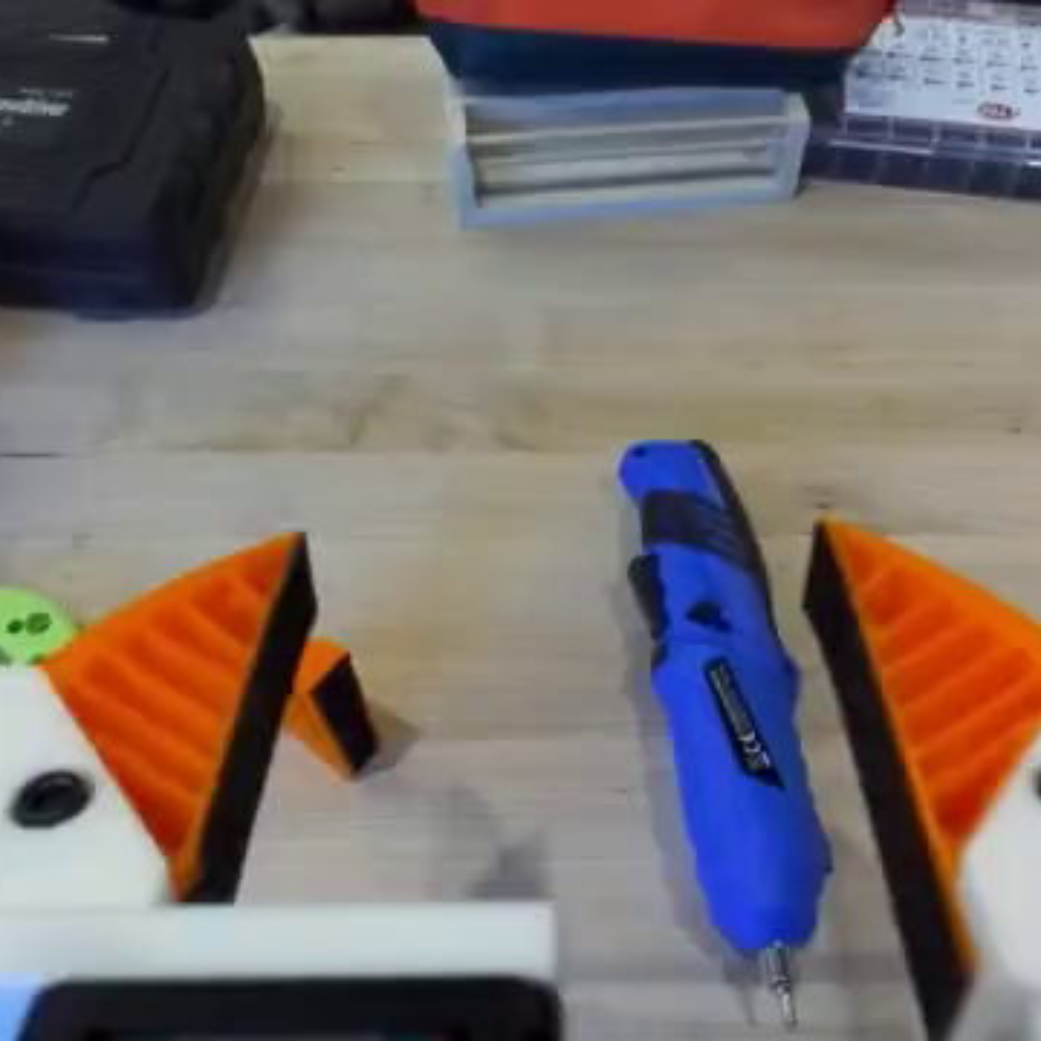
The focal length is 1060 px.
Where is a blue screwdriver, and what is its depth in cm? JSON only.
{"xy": [724, 675], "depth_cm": 38.4}
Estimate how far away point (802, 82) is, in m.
0.54
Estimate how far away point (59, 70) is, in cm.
53.9
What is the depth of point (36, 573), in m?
0.45
